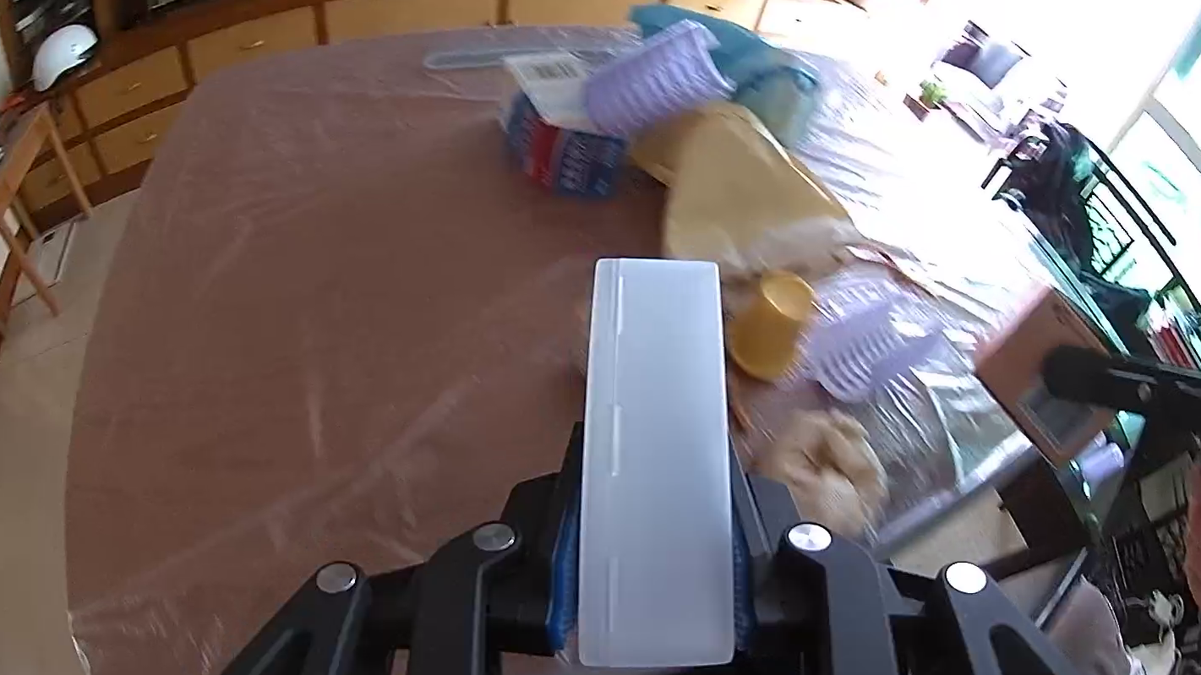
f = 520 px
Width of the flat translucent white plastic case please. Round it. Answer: 1 in
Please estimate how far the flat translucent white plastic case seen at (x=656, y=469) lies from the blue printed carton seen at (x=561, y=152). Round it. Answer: 8 in
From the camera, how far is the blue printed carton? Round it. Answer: 10 in
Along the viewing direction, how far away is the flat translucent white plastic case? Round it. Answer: 3 in
